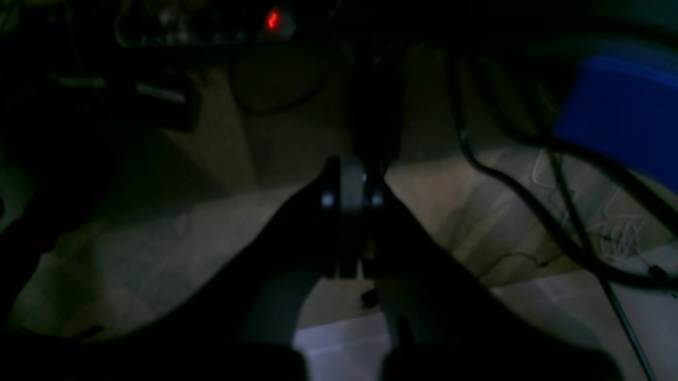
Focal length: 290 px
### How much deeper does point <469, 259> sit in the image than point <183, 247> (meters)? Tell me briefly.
Roughly 0.274 m farther from the camera.

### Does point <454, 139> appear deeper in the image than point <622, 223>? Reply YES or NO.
NO

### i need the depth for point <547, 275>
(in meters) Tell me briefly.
Roughly 1.231 m from the viewpoint.

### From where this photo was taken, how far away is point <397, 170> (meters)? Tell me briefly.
Roughly 0.829 m from the viewpoint.

